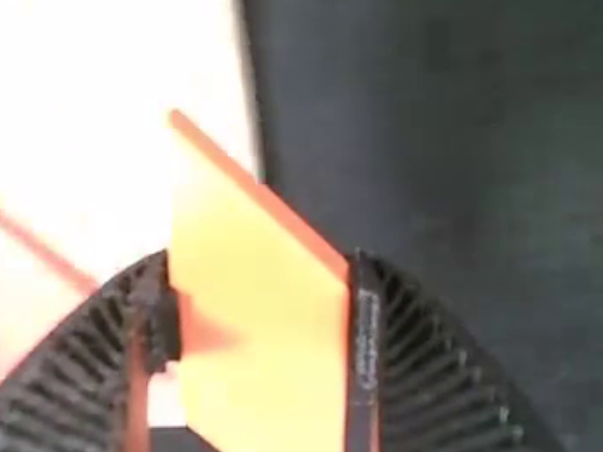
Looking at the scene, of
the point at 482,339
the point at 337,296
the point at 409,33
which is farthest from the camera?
the point at 482,339

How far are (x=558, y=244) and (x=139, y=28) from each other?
101 mm

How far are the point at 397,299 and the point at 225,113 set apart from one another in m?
0.067

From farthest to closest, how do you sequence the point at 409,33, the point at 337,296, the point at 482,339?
the point at 482,339, the point at 409,33, the point at 337,296

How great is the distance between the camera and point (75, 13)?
6.33 inches

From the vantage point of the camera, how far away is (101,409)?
3.77 inches

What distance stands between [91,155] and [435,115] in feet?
0.247

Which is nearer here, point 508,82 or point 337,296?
point 337,296

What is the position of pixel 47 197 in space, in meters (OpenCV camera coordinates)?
(-0.057, -0.007, 0.178)

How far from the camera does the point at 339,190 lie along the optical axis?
17.2cm

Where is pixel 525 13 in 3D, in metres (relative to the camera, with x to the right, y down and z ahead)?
(0.044, -0.042, 0.154)

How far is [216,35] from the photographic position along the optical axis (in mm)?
160

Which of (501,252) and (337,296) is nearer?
(337,296)

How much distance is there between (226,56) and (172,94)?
0.57 inches

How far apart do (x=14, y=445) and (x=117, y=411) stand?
0.47 inches

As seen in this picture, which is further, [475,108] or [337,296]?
[475,108]

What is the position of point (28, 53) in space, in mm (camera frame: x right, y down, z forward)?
(-58, -37, 165)

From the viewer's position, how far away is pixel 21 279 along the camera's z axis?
0.186 meters

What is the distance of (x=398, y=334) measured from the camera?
4.39 inches

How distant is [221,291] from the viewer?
12.4cm

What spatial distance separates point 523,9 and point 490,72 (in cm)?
1.4

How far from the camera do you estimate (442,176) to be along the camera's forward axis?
169mm

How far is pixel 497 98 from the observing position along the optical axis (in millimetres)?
161
